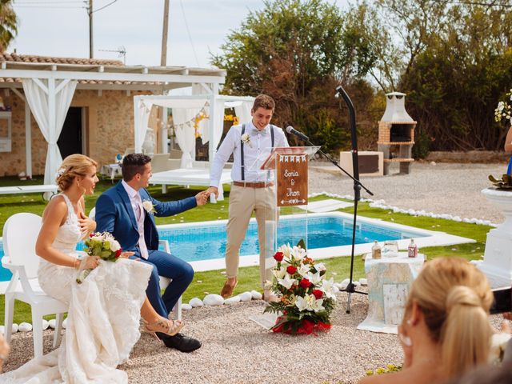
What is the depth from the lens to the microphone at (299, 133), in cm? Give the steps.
Edges: (286, 127), (308, 141)
Real size parallel to the image plane ≈ 20.8 cm
Size in pixels = √((308 − 286)² + (141 − 127)²) = 26 px
Focal length ≈ 650 px
Depth = focal length × real size / size in pixels = 650 × 20.8 / 26 = 520.0 cm
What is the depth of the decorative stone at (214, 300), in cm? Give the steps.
Edges: (202, 300), (224, 300)
Real size parallel to the image plane ≈ 19.2 cm
Size in pixels = 224 − 202 = 22 px
Depth = focal length × real size / size in pixels = 650 × 19.2 / 22 = 567.3 cm
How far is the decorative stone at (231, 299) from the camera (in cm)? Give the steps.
Edges: (224, 303), (240, 298)
Real size parallel to the image plane ≈ 15.4 cm
Size in pixels = √((240 − 224)² + (303 − 298)²) = 17 px
Depth = focal length × real size / size in pixels = 650 × 15.4 / 17 = 588.8 cm
